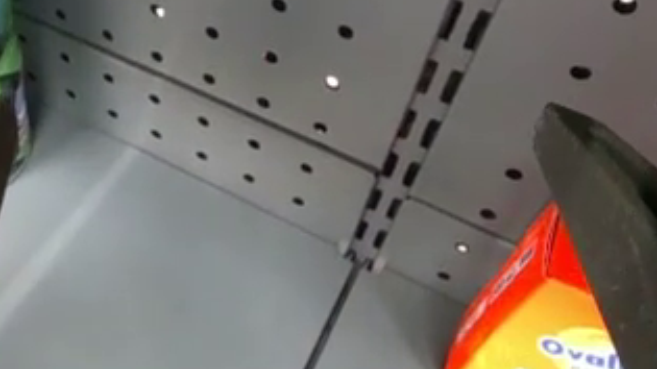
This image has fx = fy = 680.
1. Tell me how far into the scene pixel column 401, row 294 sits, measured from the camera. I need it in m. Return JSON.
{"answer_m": 0.335}
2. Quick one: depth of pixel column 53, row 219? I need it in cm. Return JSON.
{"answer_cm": 31.7}
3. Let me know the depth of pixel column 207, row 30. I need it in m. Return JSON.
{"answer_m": 0.281}
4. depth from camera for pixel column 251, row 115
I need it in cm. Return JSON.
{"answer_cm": 30.7}
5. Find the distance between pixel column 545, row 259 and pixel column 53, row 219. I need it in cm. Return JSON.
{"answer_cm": 22.1}
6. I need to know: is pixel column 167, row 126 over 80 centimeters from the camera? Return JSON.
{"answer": false}
